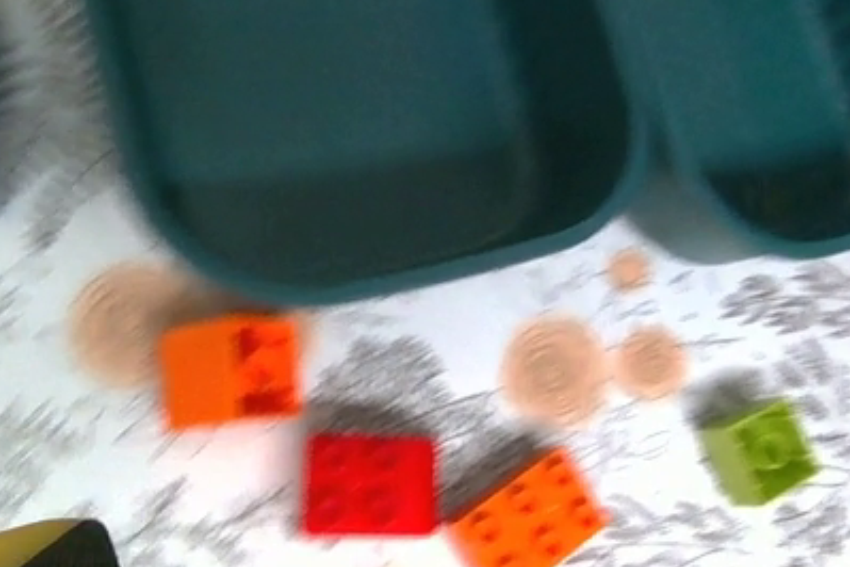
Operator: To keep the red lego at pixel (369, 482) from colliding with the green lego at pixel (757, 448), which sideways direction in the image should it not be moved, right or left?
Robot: Right
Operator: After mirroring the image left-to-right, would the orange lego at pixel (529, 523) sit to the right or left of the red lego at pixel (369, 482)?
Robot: Left
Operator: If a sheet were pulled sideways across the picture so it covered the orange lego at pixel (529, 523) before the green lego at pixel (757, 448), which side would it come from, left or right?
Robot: Left
